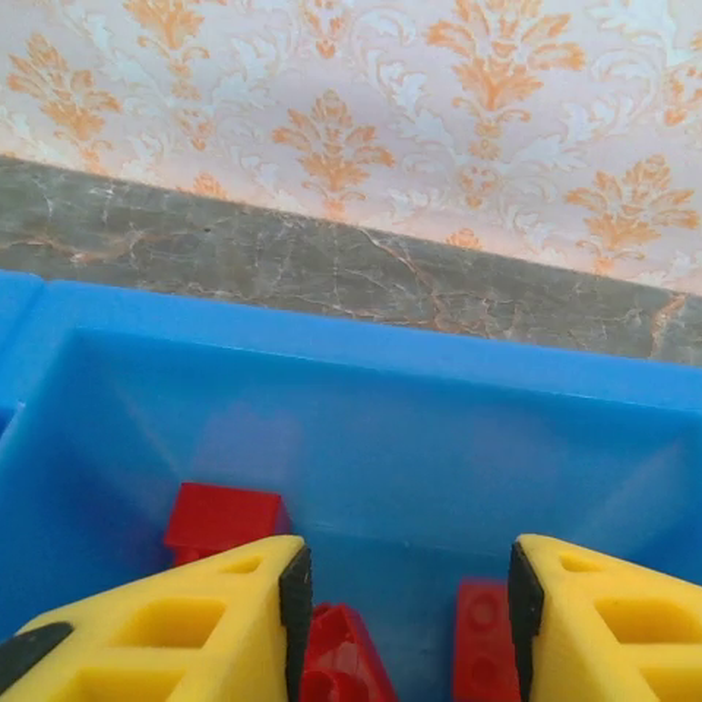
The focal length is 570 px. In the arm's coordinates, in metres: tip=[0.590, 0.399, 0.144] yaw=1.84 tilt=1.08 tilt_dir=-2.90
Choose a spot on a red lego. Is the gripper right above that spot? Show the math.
Red lego: at (214, 519)
Going straight down, the gripper lands at: (397, 656)
Gap right in the image: about -0.056 m
Gap up in the image: about 0.032 m
Image right, in the arm's axes = (cos(yaw), sin(yaw)) = (cos(1.84), sin(1.84)) = (-0.266, 0.964)
Image up, in the arm's axes = (-sin(yaw), cos(yaw)) = (-0.964, -0.266)
Move = gap right * image right + gap up * image up = -0.056 * (-0.266, 0.964) + 0.032 * (-0.964, -0.266) = (-0.016, -0.062) m
New position = tip + move = (0.590, 0.399) + (-0.016, -0.062) = (0.574, 0.337) m
Length of the move = sqrt((-0.016)^2 + (-0.062)^2) = 0.064 m
Lined up (within 0.02 m)? 0.064 >= 0.02, so no
